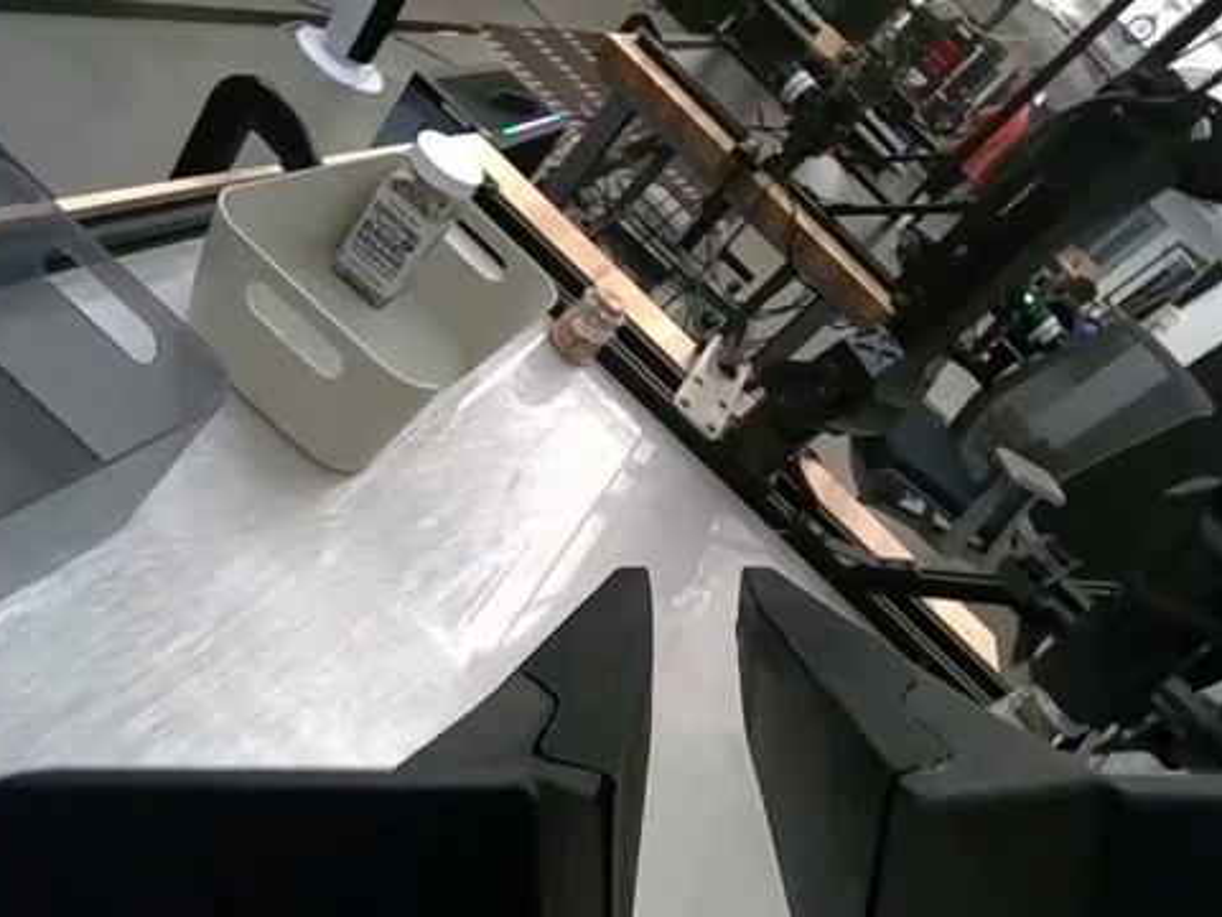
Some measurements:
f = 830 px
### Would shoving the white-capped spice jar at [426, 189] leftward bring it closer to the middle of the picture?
no

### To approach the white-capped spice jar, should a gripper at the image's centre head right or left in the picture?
left

